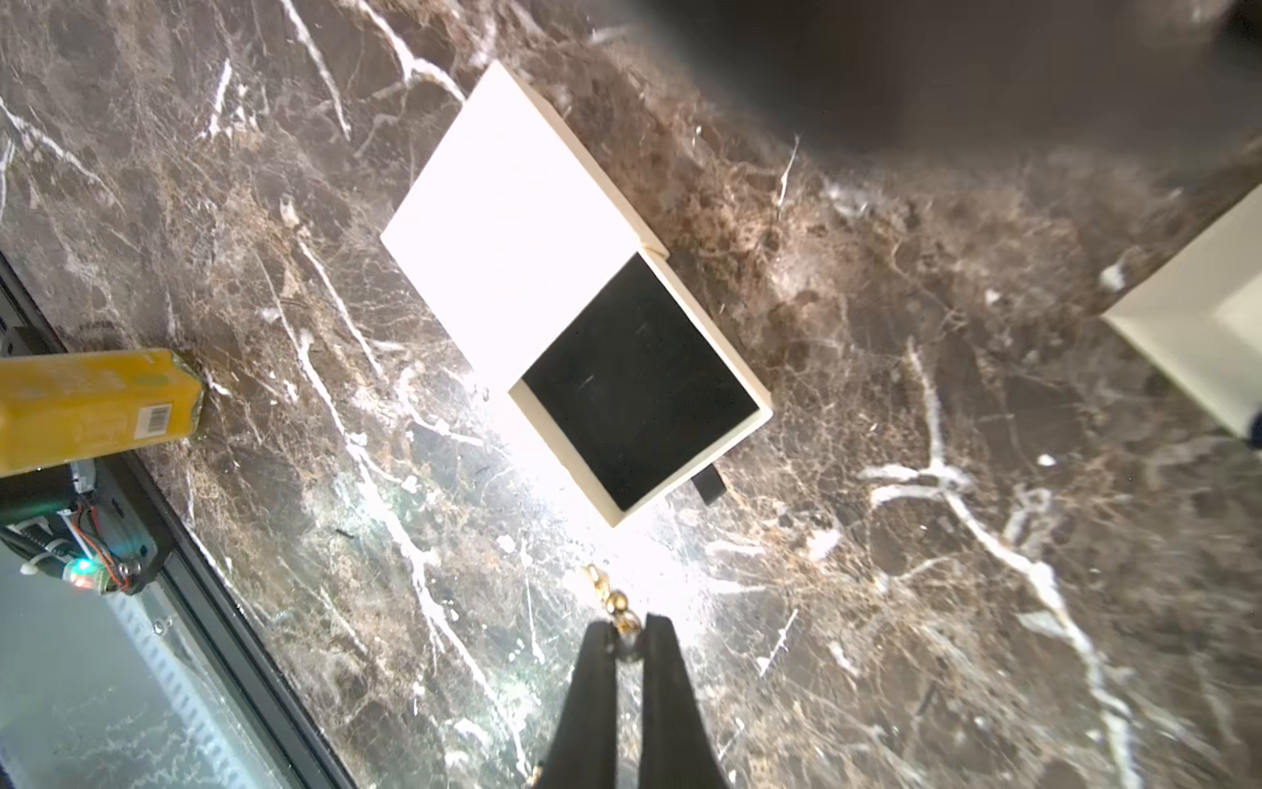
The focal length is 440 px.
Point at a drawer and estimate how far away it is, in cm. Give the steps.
Pixel: (638, 382)
Edges: (441, 141), (695, 474)
Apparent span = sqrt((695 - 441)**2 + (474 - 141)**2) = 419 px
Physical span ~ 14.6 cm
Depth = focal length * physical span / apparent span = 440 * 14.6 / 419 = 15.3 cm
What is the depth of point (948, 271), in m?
0.15
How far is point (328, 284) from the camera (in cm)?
23.6
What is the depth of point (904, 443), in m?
0.16
